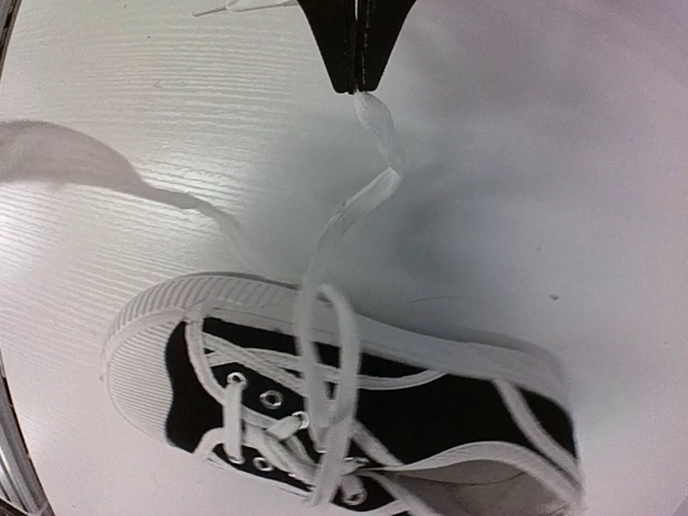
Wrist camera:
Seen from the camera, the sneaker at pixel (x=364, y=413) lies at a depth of 12.9 cm.
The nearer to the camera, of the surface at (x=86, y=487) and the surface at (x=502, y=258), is the surface at (x=502, y=258).
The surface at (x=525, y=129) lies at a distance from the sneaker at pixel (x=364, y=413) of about 14.9 cm.
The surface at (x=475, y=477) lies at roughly 15.8 cm from the camera.
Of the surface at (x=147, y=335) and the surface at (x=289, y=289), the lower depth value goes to the surface at (x=147, y=335).
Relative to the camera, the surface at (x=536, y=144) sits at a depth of 16.0 cm.
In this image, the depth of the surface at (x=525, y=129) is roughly 15.9 cm.
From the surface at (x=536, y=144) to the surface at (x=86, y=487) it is 42.0 cm.
